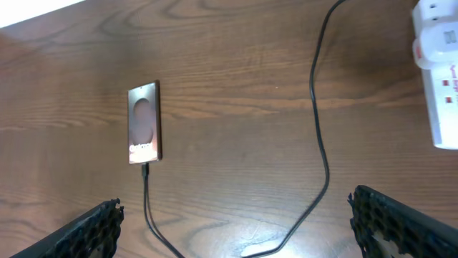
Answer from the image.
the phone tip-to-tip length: 15.8 cm
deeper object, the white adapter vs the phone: The phone
